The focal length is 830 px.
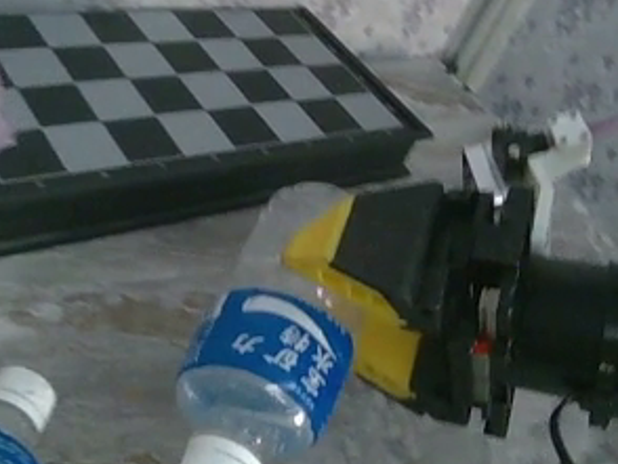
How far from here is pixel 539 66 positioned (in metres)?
0.85

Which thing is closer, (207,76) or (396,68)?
(207,76)

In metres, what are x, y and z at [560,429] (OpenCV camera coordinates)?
(0.153, 0.121, 0.522)

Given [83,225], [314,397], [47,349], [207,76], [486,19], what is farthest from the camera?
[486,19]

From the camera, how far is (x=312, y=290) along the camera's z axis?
0.34 metres

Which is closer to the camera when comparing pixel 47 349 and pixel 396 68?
pixel 47 349

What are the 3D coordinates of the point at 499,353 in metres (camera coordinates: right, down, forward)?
(0.072, 0.047, 0.325)

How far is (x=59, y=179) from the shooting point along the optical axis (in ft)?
1.48

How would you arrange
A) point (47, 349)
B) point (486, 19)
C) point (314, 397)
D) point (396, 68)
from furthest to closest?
point (486, 19), point (396, 68), point (47, 349), point (314, 397)

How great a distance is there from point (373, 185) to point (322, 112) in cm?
7.2

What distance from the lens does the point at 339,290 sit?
1.104 feet

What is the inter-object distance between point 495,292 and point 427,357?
0.07 meters

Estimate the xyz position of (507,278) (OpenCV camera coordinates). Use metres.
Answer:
(0.074, 0.017, 0.317)

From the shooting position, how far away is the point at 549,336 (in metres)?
0.32

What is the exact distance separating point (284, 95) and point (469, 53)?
348 millimetres

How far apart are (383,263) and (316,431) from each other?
0.231 ft

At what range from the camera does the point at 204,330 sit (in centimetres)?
33.2

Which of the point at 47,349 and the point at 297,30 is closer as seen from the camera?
the point at 47,349

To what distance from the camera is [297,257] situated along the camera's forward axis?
13.48 inches

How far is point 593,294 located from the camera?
32.4cm

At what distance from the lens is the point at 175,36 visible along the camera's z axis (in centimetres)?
60.8

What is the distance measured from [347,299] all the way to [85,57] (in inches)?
11.72

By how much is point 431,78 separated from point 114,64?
14.06 inches
